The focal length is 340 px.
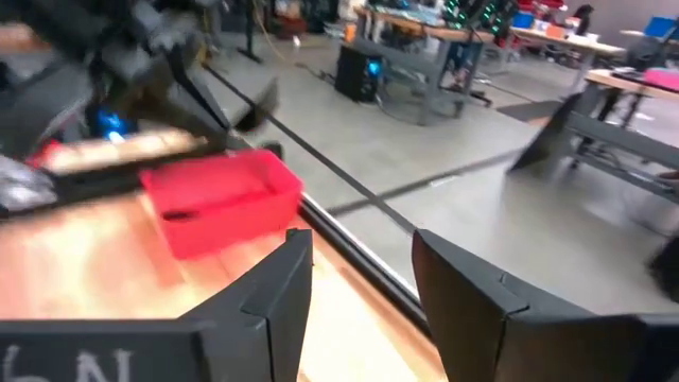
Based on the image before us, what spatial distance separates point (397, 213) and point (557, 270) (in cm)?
87.9

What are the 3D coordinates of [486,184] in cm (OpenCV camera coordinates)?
(106.0, -2.5, 244.6)

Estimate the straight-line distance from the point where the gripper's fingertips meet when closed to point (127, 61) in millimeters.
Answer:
196

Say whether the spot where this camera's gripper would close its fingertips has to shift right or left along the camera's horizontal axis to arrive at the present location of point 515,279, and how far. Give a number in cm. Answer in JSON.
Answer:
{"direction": "right", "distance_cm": 2.8}

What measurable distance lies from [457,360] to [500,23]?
3767 millimetres

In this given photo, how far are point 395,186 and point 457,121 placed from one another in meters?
1.620

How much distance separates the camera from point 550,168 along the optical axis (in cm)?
256.3

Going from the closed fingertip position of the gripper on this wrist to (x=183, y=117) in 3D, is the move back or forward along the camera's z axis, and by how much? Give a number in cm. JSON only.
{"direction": "forward", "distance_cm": 13.5}

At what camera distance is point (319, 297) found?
39.9 centimetres

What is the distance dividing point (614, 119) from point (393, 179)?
211.0 cm

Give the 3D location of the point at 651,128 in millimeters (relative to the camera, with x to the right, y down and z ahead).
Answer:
(2939, -547, 3180)

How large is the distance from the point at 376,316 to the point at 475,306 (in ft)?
1.108

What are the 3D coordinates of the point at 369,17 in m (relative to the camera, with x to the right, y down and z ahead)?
(0.319, -1.690, 3.407)

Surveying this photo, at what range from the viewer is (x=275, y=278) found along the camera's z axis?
7.1 cm

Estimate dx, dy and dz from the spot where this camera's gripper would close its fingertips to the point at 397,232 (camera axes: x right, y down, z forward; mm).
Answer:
(311, 225, 1751)

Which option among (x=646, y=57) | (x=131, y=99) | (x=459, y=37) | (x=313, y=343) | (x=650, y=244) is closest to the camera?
(x=131, y=99)

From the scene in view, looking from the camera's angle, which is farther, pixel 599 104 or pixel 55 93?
pixel 599 104

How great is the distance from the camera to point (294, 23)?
4.999m

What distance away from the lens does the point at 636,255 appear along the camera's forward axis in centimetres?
197.2

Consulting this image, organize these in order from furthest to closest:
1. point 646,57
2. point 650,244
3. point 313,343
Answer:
1. point 646,57
2. point 650,244
3. point 313,343

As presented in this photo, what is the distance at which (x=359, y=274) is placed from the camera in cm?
43.8

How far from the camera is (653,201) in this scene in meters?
2.523

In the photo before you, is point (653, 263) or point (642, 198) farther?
point (642, 198)

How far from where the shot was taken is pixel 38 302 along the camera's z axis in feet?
1.128

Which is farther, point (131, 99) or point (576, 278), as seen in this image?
point (576, 278)

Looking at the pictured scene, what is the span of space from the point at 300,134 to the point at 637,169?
251.8cm

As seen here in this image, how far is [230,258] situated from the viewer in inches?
17.00
